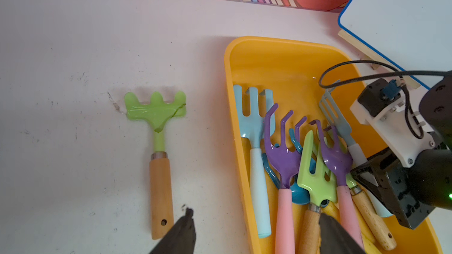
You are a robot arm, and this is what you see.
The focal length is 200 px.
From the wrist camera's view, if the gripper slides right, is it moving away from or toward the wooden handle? away from
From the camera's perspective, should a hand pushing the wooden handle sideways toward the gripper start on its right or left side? left
